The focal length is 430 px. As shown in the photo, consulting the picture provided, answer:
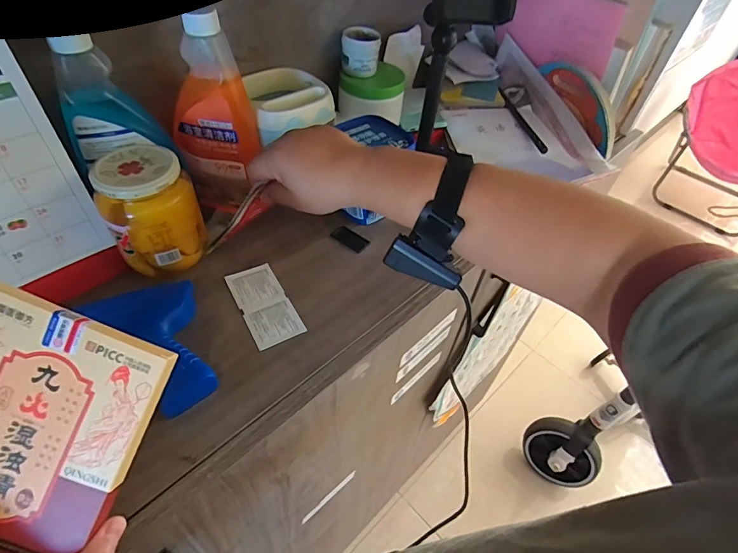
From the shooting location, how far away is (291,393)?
377 millimetres

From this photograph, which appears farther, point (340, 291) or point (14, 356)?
point (340, 291)

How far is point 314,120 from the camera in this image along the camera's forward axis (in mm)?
481

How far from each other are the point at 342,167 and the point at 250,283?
0.167m

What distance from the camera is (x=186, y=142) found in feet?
1.525

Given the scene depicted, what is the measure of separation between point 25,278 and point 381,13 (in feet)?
1.782

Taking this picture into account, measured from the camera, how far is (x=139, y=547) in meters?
0.309

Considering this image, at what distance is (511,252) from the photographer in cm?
32.3

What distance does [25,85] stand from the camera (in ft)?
1.084

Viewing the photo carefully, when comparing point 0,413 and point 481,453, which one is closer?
point 0,413

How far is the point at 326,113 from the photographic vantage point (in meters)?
0.487

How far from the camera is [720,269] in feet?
0.776

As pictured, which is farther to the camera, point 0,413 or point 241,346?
point 241,346

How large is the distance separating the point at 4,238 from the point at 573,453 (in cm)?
140.4

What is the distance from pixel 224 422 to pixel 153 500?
0.233ft

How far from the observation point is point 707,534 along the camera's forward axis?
0.166 meters

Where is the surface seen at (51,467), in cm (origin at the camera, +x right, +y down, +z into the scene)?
(-18.2, 11.0, 24.8)

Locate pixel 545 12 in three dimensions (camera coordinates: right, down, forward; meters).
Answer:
(0.254, -0.380, 0.619)

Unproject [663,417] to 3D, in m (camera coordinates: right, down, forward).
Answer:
(0.166, 0.080, 0.243)

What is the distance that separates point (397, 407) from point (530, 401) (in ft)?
3.910

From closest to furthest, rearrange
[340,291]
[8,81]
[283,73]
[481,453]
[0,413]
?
[0,413] < [8,81] < [340,291] < [283,73] < [481,453]

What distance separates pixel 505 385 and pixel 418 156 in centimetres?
149.3

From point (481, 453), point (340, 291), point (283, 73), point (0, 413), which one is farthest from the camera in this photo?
point (481, 453)
